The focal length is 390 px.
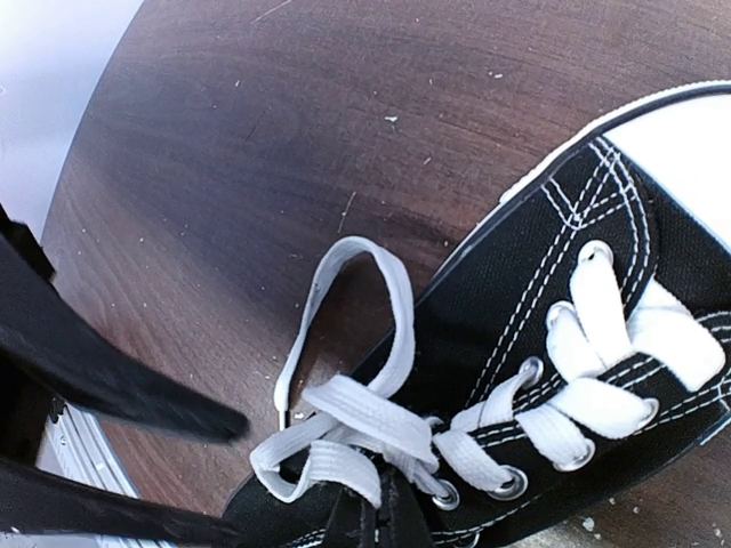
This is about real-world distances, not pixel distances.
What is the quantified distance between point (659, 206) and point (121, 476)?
349 mm

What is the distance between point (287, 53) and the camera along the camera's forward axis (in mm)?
196

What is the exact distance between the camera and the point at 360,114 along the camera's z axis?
0.535ft

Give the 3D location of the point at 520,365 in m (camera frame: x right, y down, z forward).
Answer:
(0.038, 0.024, 0.092)

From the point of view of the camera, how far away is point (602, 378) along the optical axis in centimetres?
6.8

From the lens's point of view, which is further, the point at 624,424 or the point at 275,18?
the point at 275,18

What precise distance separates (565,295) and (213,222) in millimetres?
180

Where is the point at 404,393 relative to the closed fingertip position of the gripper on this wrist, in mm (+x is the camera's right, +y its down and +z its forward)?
(8, -20, 14)

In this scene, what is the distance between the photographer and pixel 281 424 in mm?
159

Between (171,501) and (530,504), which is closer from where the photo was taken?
(530,504)

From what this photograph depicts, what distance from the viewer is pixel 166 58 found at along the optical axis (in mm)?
283

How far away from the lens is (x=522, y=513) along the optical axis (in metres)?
0.08

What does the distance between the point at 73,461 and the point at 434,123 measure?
0.43 meters

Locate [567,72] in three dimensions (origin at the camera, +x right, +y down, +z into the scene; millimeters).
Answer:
(74, -76, 121)

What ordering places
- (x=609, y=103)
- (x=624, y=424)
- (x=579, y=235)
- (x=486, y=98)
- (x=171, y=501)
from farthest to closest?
(x=171, y=501) → (x=486, y=98) → (x=609, y=103) → (x=579, y=235) → (x=624, y=424)

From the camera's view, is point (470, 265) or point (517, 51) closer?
point (470, 265)

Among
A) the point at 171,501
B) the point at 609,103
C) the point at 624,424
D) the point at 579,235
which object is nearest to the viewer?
the point at 624,424

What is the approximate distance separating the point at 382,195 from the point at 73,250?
357 millimetres

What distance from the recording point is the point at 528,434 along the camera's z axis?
7.1 cm

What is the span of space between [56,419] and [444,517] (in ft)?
1.43

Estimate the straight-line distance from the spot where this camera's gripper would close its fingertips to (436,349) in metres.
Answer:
0.04

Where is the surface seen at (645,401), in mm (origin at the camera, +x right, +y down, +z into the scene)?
(55, 26, 62)

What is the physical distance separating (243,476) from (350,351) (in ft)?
0.30

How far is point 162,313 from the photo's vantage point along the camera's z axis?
0.21 metres

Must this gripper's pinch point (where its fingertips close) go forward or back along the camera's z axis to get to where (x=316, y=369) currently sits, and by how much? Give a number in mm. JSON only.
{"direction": "forward", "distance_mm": 63}

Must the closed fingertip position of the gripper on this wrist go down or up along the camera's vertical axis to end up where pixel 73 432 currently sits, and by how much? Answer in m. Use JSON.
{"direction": "down", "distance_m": 0.104}

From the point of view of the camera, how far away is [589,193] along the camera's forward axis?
84mm
